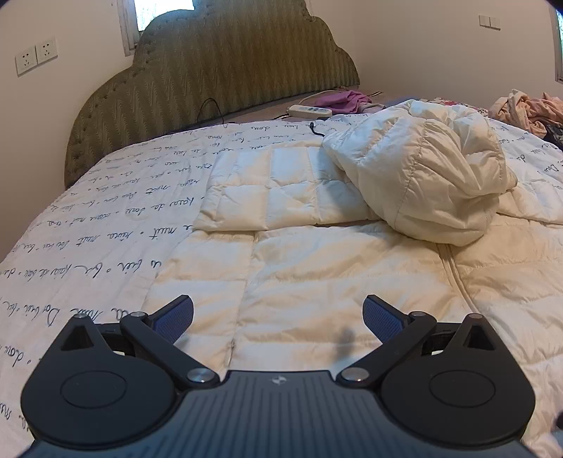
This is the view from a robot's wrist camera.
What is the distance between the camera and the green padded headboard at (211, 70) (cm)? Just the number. 97.6
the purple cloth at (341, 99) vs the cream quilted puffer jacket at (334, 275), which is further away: purple cloth
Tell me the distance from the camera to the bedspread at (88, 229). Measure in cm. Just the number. 33.0
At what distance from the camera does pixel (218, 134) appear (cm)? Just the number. 62.5
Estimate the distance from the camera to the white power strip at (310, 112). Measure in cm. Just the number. 89.4
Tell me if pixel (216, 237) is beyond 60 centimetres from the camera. no
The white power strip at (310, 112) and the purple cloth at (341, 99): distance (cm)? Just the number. 16.8
